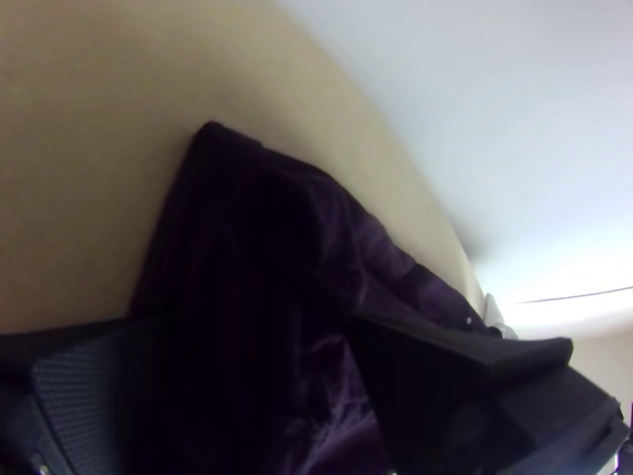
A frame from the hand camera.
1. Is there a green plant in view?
No
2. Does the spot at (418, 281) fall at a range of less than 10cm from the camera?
No.
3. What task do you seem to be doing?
Handling or folding fabric
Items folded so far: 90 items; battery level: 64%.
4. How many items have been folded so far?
So far, 90 items have been folded.
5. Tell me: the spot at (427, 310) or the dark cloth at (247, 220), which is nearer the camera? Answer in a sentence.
Looking at the spot at (427, 310) and the dark cloth at (247, 220), the camera sits closer to the dark cloth at (247, 220).
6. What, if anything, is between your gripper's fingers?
Dark purple fabric
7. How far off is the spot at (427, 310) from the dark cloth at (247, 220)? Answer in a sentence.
Taking depth into account, the dark cloth at (247, 220) and the spot at (427, 310) are 21.5cm apart.
